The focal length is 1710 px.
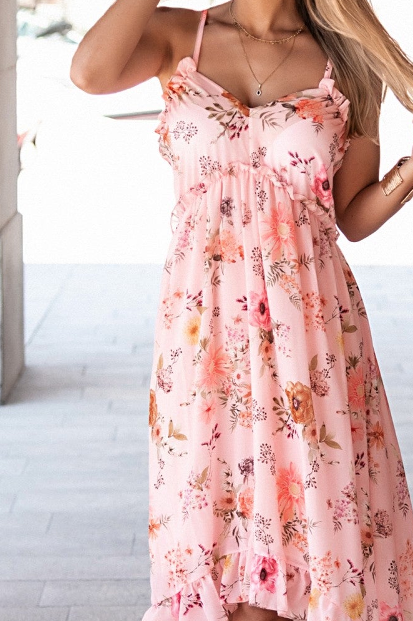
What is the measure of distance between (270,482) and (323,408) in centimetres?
16

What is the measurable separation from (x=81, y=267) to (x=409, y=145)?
838 cm

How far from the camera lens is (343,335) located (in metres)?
3.08

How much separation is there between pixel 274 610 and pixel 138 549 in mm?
2242

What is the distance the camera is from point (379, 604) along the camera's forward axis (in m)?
3.10

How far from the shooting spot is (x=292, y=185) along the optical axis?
305 cm

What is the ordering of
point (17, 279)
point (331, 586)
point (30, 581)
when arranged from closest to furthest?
point (331, 586) → point (30, 581) → point (17, 279)

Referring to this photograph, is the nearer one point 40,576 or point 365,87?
point 365,87

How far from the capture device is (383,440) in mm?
3160

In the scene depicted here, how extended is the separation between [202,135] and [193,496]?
64 centimetres

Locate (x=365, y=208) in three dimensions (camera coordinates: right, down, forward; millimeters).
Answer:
(298, -190, 3193)

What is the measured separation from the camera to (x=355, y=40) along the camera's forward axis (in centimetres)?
311

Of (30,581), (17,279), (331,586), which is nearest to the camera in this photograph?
(331,586)

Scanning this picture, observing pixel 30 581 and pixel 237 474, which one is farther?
pixel 30 581

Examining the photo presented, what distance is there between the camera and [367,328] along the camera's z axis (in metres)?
3.18

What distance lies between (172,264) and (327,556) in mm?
588

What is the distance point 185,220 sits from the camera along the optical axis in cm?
307

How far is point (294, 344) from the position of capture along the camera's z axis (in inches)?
117

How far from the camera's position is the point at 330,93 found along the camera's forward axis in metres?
3.09

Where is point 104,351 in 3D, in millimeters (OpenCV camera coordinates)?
(-481, 195, 8113)

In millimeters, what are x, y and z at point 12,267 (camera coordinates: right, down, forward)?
(-835, -185, 7403)

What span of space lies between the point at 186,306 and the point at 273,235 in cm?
20

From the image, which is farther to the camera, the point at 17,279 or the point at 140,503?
the point at 17,279
